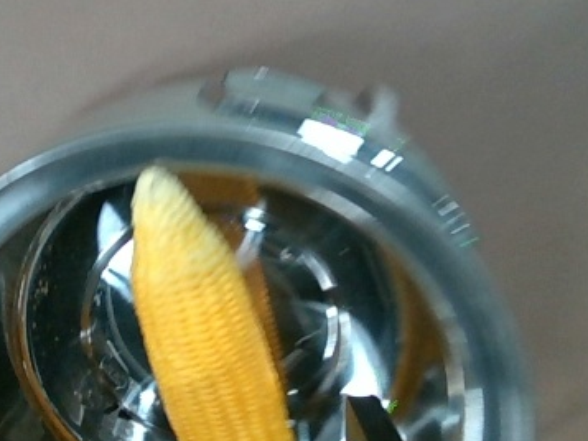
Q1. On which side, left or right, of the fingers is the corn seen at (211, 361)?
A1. right

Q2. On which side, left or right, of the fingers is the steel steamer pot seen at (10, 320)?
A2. left

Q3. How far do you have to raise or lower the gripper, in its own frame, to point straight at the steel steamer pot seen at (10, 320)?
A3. 2.2 cm down

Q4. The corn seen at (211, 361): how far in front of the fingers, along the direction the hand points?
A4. 6.9 cm

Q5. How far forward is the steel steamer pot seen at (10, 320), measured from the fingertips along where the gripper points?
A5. 12.6 cm

